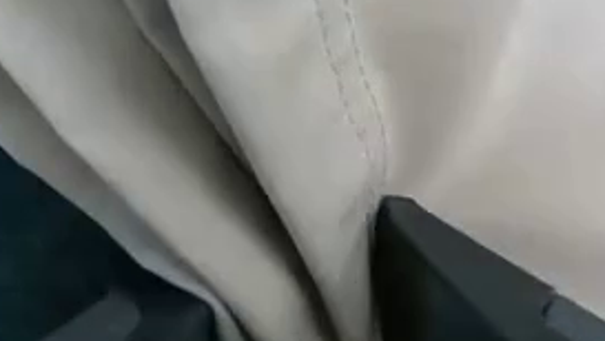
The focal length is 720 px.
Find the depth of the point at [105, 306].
Approx. 2.7 inches.
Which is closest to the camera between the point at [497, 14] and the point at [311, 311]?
The point at [311, 311].
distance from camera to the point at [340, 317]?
Approx. 3.8 inches.
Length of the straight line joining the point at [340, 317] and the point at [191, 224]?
Approx. 1.0 inches.
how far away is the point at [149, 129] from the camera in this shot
Approx. 3.5 inches.
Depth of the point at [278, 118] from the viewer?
Approx. 3.5 inches.
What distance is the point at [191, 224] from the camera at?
Approx. 3.4 inches.
